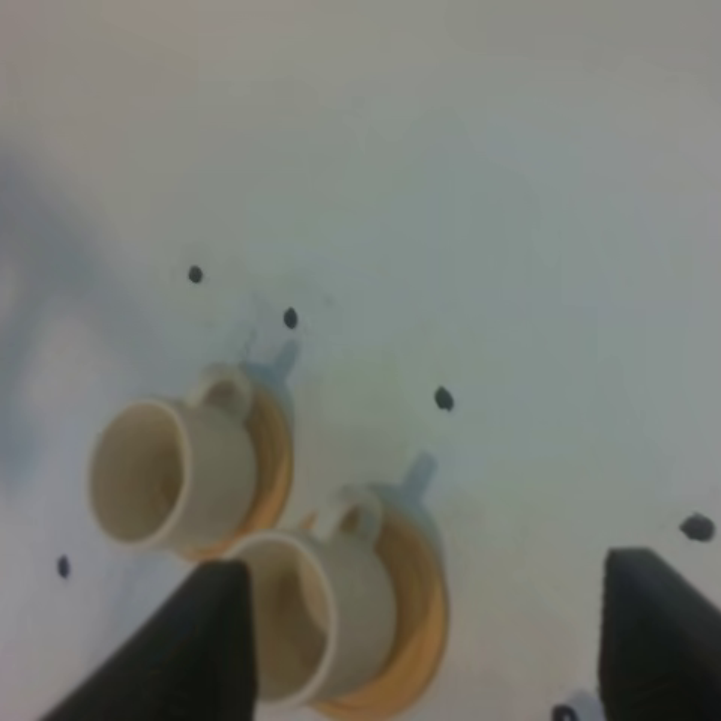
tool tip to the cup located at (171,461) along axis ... 226 mm.
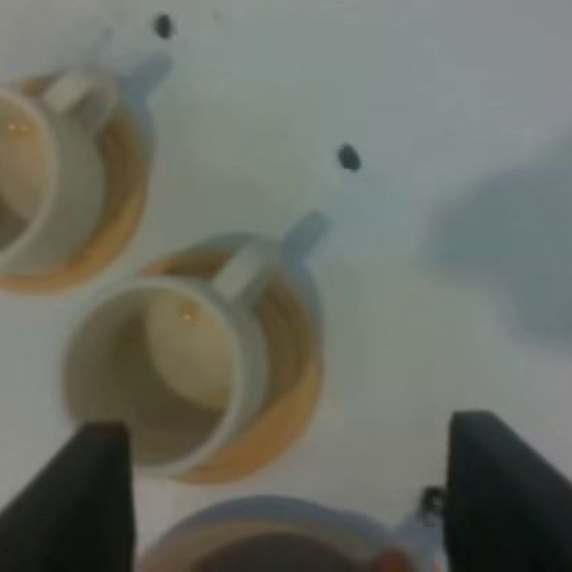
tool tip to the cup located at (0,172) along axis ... 173 mm.
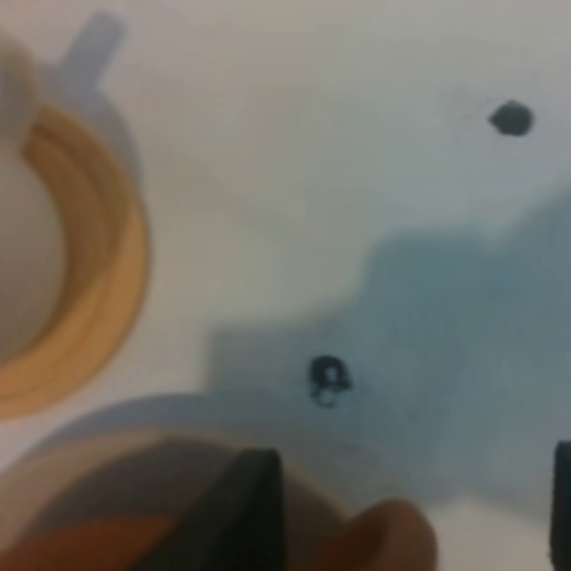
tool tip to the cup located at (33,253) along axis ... 35 mm.
